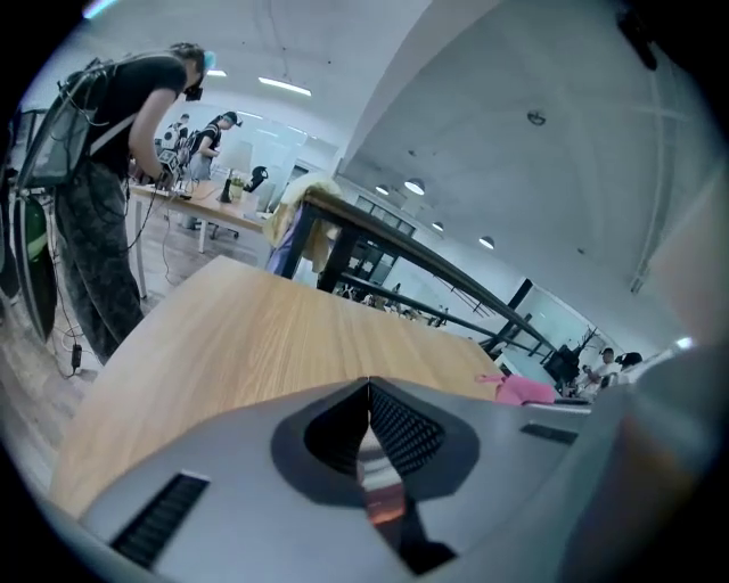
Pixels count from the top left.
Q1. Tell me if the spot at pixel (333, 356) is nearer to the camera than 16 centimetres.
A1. no

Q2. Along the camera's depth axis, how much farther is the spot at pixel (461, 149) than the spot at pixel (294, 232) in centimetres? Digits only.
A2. 209.0

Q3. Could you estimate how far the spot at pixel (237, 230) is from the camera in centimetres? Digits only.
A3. 72.2

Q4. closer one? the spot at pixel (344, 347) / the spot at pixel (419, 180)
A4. spot at pixel (344, 347)

